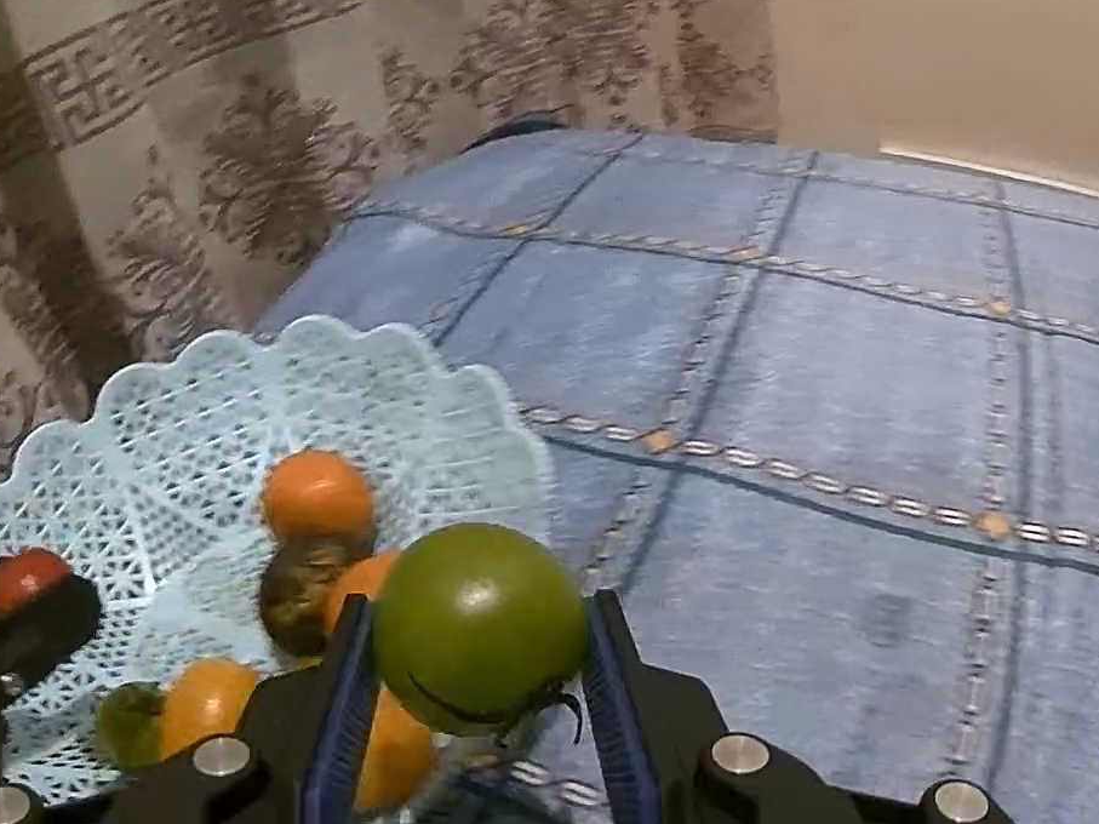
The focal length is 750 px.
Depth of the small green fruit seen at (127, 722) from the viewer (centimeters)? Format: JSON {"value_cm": 19.2}
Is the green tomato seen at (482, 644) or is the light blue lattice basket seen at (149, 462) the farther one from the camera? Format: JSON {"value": "light blue lattice basket"}
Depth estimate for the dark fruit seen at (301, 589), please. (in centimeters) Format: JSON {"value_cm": 21.1}
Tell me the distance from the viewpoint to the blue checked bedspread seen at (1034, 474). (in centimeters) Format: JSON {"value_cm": 21.3}
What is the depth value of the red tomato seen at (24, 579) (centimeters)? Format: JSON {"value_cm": 15.8}
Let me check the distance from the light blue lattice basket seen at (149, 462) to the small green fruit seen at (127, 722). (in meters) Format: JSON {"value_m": 0.115}
